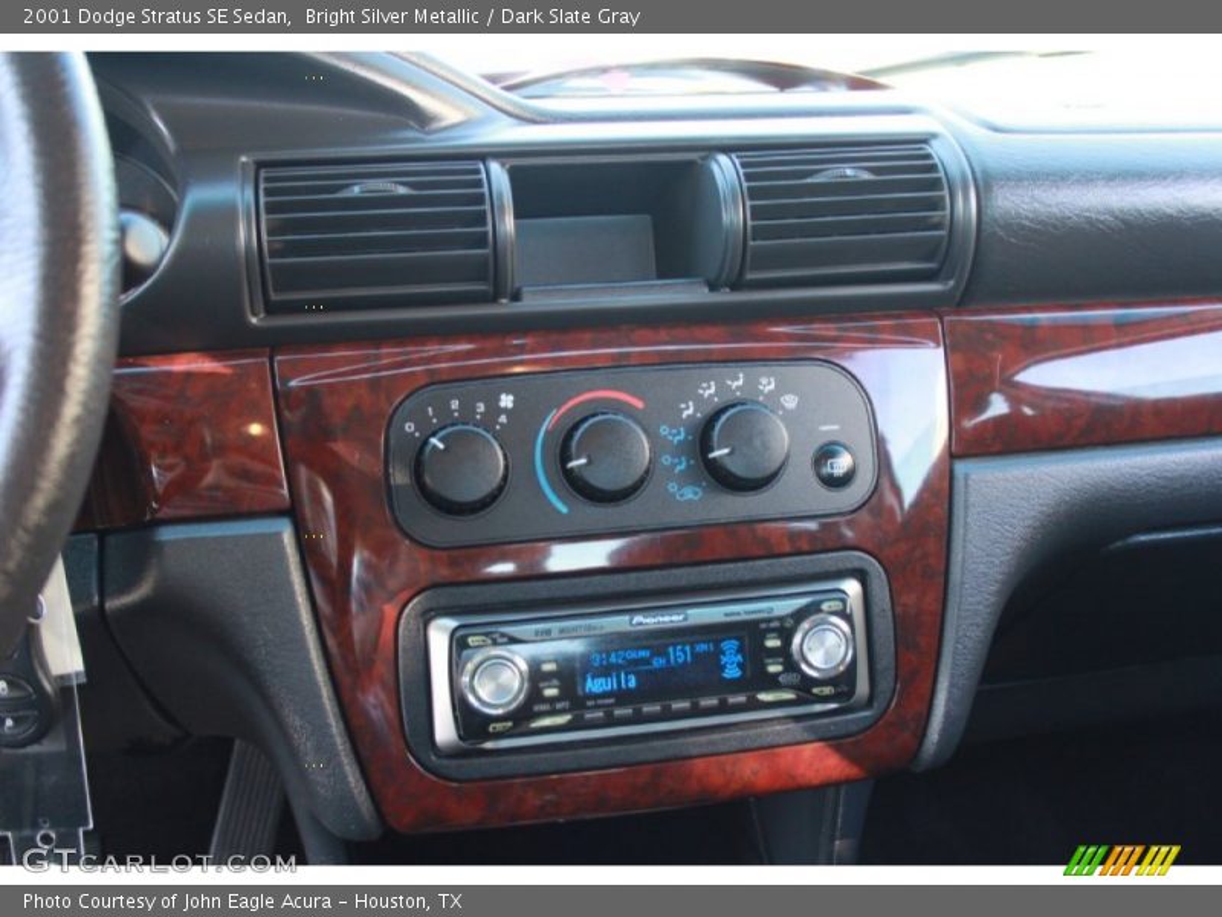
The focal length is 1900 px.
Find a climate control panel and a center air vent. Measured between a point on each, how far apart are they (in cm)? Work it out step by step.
Climate control panel: at (627, 450), depth ≈ 78.2 cm
Center air vent: at (375, 236), depth ≈ 75.6 cm
Offset across the image ≈ 13.2 cm
Depth offset = 78.2 − 75.6 = 2.6 cm
Distance = √(offset across the image² + depth offset²) = √(13.2² + 2.6²) = 13.5 cm
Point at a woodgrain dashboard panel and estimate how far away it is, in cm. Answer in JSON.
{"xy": [402, 567], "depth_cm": 78.0}
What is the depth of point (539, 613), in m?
0.792
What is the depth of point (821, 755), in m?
0.833
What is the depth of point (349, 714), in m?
0.796
